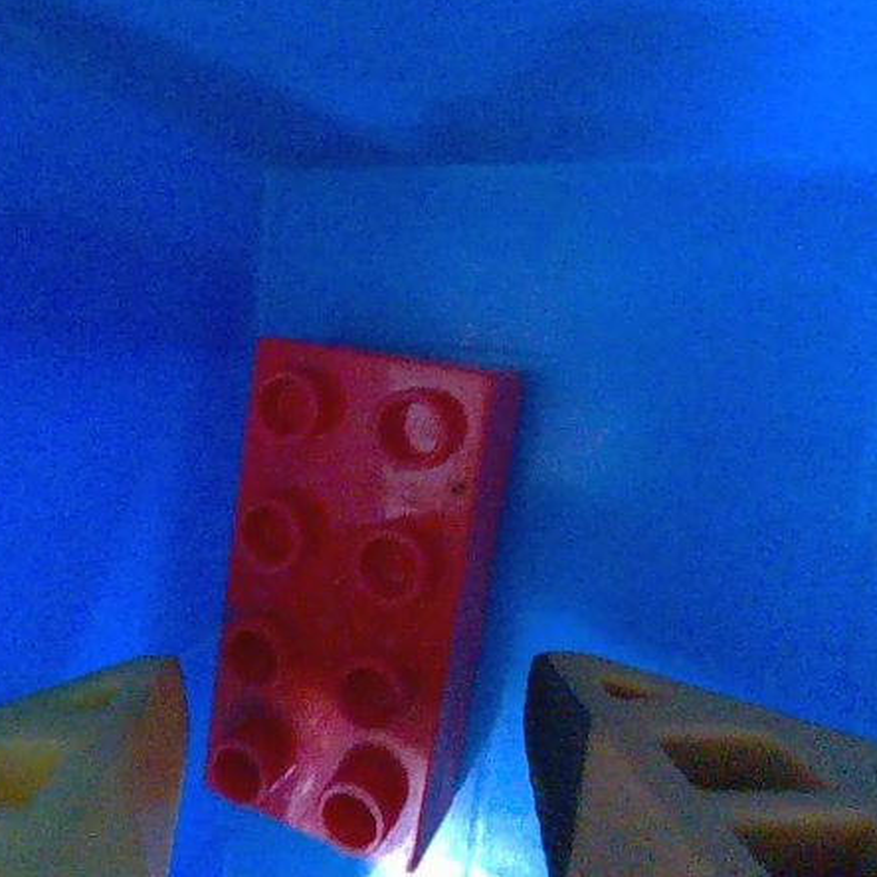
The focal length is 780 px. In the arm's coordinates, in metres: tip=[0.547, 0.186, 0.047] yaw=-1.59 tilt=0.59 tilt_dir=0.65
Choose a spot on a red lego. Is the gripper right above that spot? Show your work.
Red lego: pixel (365, 590)
Where the gripper would land: (367, 688)
Gap right in the image ~ 0.000 m
Gap up in the image ~ 0.012 m
Image right, in the arm's axes = (cos(yaw), sin(yaw)) = (cos(-1.59), sin(-1.59)) = (-0.019, -1.000)
Image up, in the arm's axes = (-sin(yaw), cos(yaw)) = (1.000, -0.019)
Move = gap right * image right + gap up * image up = 0.000 * (-0.019, -1.000) + 0.012 * (1.000, -0.019) = (0.012, 0.000) m
Goal = tip + move = (0.547, 0.186) + (0.012, 0.000) = (0.559, 0.186) m
Length of the move = sqrt(0.012**2 + 0.000**2) = 0.012 m
Lined up (within 0.02 m)? 0.012 < 0.02, so yes
